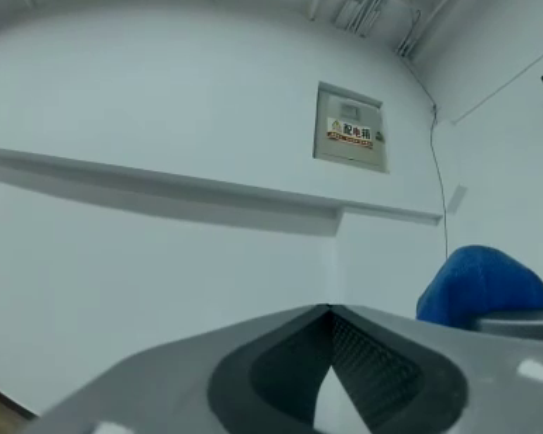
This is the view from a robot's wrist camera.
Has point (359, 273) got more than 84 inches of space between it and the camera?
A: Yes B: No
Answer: B
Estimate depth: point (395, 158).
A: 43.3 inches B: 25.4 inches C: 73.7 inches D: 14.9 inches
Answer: A
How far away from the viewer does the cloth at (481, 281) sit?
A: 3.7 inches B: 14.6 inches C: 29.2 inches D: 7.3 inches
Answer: A
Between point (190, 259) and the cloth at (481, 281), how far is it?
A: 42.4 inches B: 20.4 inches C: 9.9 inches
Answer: A
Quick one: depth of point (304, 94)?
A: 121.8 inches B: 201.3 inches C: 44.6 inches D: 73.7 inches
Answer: C
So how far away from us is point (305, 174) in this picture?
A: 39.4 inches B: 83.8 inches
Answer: A
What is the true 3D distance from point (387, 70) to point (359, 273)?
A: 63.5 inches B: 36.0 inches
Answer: A
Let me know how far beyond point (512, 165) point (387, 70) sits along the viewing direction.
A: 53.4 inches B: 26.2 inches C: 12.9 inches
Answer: B
